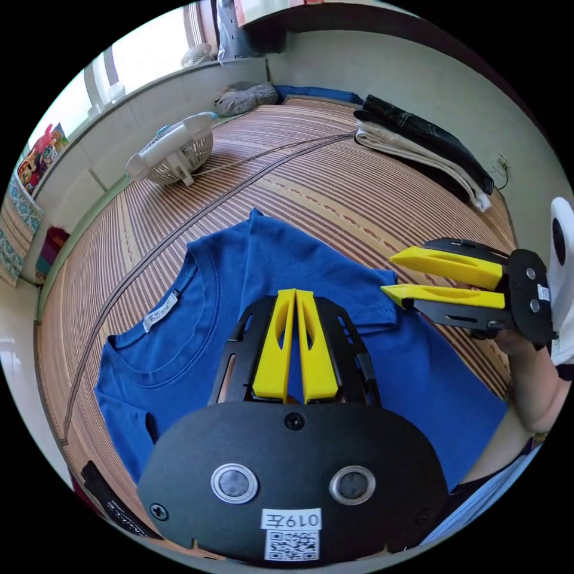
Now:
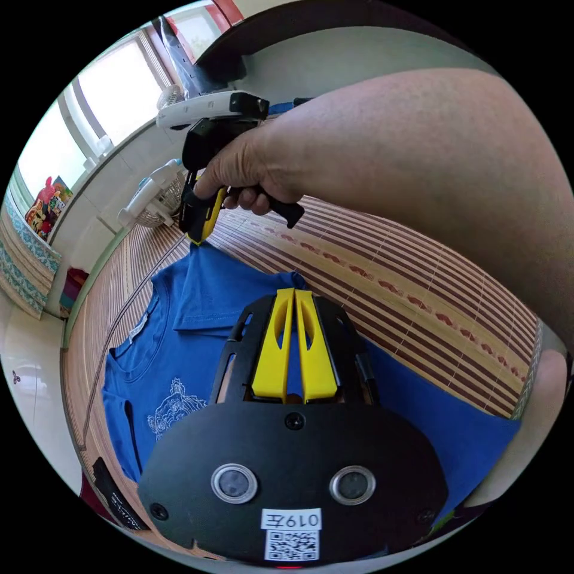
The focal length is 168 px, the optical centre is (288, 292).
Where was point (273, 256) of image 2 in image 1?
[362, 249]
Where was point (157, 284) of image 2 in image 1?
[198, 255]
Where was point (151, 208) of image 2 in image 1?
[173, 161]
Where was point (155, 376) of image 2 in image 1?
[203, 381]
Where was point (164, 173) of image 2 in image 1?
[200, 122]
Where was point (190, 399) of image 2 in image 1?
hidden
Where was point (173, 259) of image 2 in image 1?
[210, 224]
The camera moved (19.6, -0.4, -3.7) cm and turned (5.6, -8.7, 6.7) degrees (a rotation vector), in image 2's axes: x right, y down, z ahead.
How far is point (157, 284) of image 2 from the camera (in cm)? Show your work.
In image 1: (198, 255)
Lens distortion: too large to triangulate
Depth ≈ 33.8 cm
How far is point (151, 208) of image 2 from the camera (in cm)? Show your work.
In image 1: (173, 161)
Lens distortion: too large to triangulate
Depth ≈ 48.6 cm
